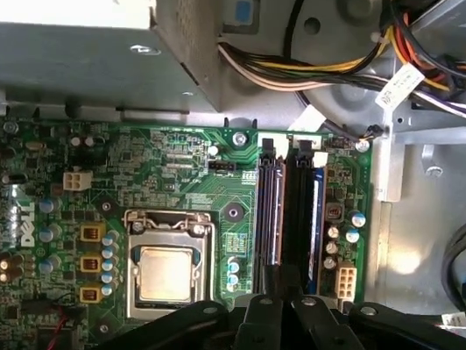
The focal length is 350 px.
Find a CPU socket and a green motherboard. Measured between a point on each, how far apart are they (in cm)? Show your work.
CPU socket: at (171, 244), depth ≈ 20.1 cm
Green motherboard: at (109, 225), depth ≈ 20.3 cm
Gap in the image plane ≈ 3.9 cm
Depth gap = 20.3 - 20.1 = 0.2 cm
Total distance = √(gap in the image plane² + depth gap²) = √(3.9² + 0.2²) = 3.9 cm
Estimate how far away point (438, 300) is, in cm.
22.9
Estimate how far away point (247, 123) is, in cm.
21.0
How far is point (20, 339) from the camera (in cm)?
20.8
